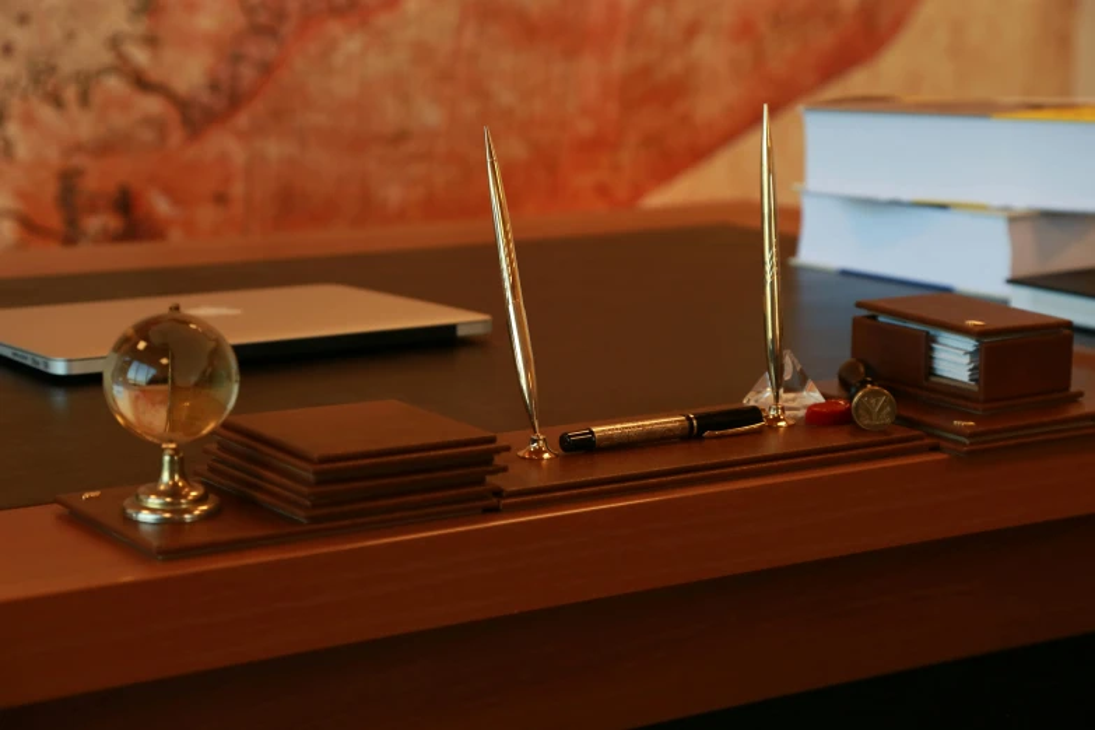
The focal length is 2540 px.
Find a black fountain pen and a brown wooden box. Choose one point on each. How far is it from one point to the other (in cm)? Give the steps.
Black fountain pen: pixel (664, 430), depth ≈ 171.4 cm
Brown wooden box: pixel (997, 330), depth ≈ 176.7 cm
Difference in the image plane ≈ 24.3 cm
Depth difference = 176.7 - 171.4 = 5.3 cm
Straight-line distance = √(difference in the image plane² + depth difference²) = √(24.3² + 5.3²) = 24.9 cm
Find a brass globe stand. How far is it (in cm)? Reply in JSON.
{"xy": [171, 495], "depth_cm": 152.9}
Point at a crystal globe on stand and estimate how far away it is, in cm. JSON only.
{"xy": [169, 403], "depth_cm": 150.0}
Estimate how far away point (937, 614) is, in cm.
191.2
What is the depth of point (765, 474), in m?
1.691
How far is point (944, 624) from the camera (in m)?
1.918
